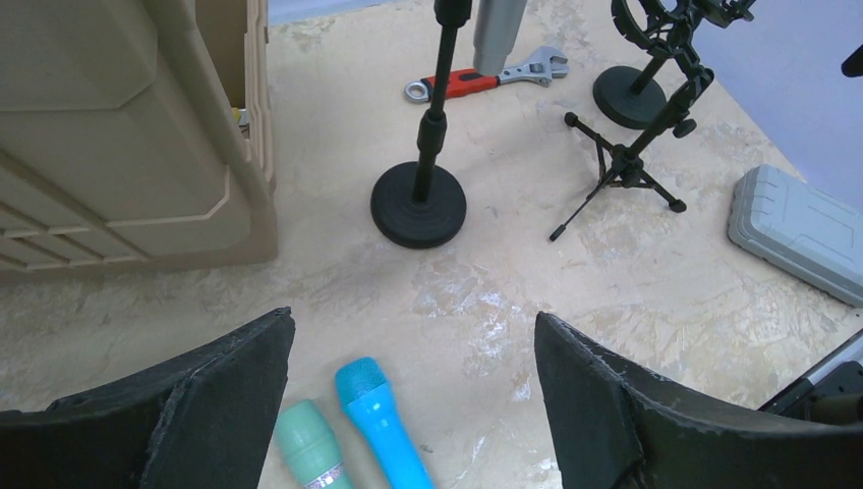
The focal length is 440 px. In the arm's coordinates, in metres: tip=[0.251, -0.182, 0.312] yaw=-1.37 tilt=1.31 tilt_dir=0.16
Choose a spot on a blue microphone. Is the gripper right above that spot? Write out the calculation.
Blue microphone: pixel (377, 418)
Going straight down, the gripper lands at: (382, 408)
Error right in the image ~ -0.004 m
Error up in the image ~ -0.008 m
Image right, in the arm's axes = (cos(yaw), sin(yaw)) = (cos(-1.37), sin(-1.37)) = (0.199, -0.980)
Image up, in the arm's axes = (-sin(yaw), cos(yaw)) = (0.980, 0.199)
Move = error right * image right + error up * image up = -0.004 * (0.199, -0.980) + (-0.008) * (0.980, 0.199) = (-0.009, 0.002) m
Target = tip + move = (0.251, -0.182) + (-0.009, 0.002) = (0.242, -0.180) m
Distance to move = sqrt((-0.009)**2 + 0.002**2) = 0.009 m
Lined up (within 0.02 m)? 0.009 < 0.02, so yes
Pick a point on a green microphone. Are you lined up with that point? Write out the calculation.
Green microphone: pixel (310, 448)
Going straight down, the gripper lands at: (382, 408)
Error right in the image ~ -0.057 m
Error up in the image ~ -0.032 m
Image right, in the arm's axes = (cos(yaw), sin(yaw)) = (cos(-1.37), sin(-1.37)) = (0.199, -0.980)
Image up, in the arm's axes = (-sin(yaw), cos(yaw)) = (0.980, 0.199)
Move = error right * image right + error up * image up = -0.057 * (0.199, -0.980) + (-0.032) * (0.980, 0.199) = (-0.043, 0.049) m
Target = tip + move = (0.251, -0.182) + (-0.043, 0.049) = (0.208, -0.133) m
Distance to move = sqrt((-0.043)**2 + 0.049**2) = 0.065 m
Lined up (within 0.02 m)? 0.065 >= 0.02, so no
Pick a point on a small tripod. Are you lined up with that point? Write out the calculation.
Small tripod: pixel (623, 168)
Going straight down, the gripper lands at: (382, 408)
Error right in the image ~ 0.264 m
Error up in the image ~ 0.264 m
Image right, in the arm's axes = (cos(yaw), sin(yaw)) = (cos(-1.37), sin(-1.37)) = (0.199, -0.980)
Image up, in the arm's axes = (-sin(yaw), cos(yaw)) = (0.980, 0.199)
Move = error right * image right + error up * image up = 0.264 * (0.199, -0.980) + 0.264 * (0.980, 0.199) = (0.311, -0.206) m
Target = tip + move = (0.251, -0.182) + (0.311, -0.206) = (0.562, -0.388) m
Distance to move = sqrt(0.311**2 + (-0.206)**2) = 0.373 m
Lined up (within 0.02 m)? 0.373 >= 0.02, so no
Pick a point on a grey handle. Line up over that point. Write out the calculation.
Grey handle: pixel (499, 31)
Going straight down, the gripper lands at: (382, 408)
Error right in the image ~ 0.059 m
Error up in the image ~ 0.218 m
Image right, in the arm's axes = (cos(yaw), sin(yaw)) = (cos(-1.37), sin(-1.37)) = (0.199, -0.980)
Image up, in the arm's axes = (-sin(yaw), cos(yaw)) = (0.980, 0.199)
Move = error right * image right + error up * image up = 0.059 * (0.199, -0.980) + 0.218 * (0.980, 0.199) = (0.225, -0.014) m
Target = tip + move = (0.251, -0.182) + (0.225, -0.014) = (0.476, -0.196) m
Distance to move = sqrt(0.225**2 + (-0.014)**2) = 0.225 m
Already lined up (within 0.02 m)? 0.225 >= 0.02, so no
